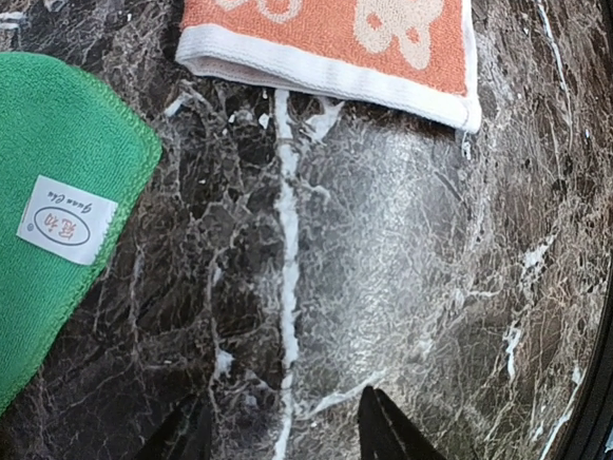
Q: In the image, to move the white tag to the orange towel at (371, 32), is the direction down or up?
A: Up.
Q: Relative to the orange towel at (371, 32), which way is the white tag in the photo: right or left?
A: Left.
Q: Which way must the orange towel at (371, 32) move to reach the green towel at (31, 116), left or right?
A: Left.
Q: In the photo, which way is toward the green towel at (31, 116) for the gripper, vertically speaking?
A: Up.
